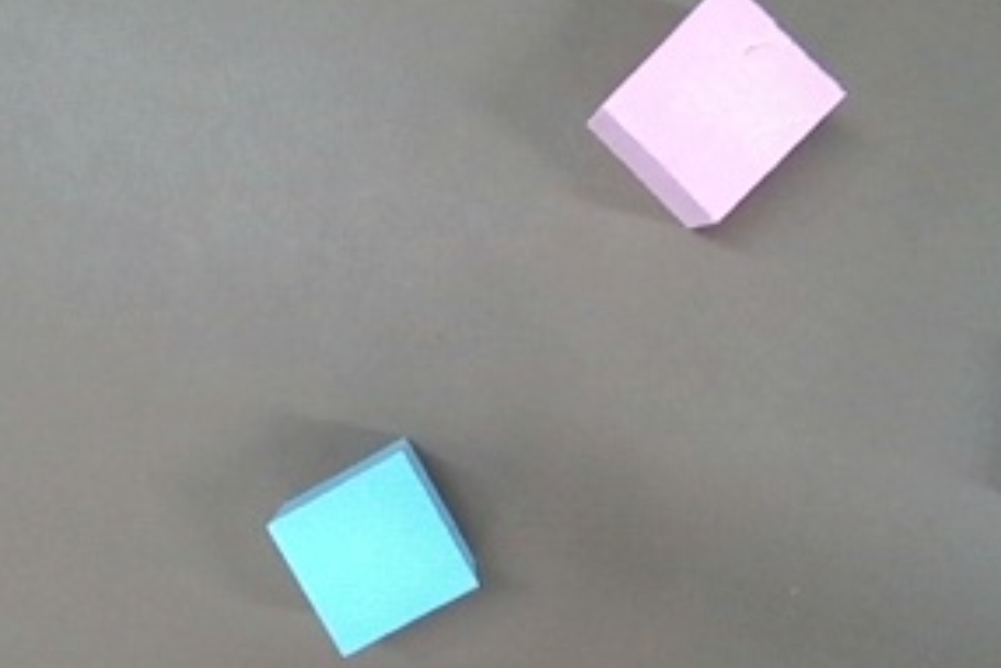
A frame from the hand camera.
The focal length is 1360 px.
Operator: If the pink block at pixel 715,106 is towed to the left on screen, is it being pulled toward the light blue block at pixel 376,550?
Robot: Yes
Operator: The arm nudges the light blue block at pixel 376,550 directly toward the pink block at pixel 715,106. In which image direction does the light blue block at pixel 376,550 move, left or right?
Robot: Right
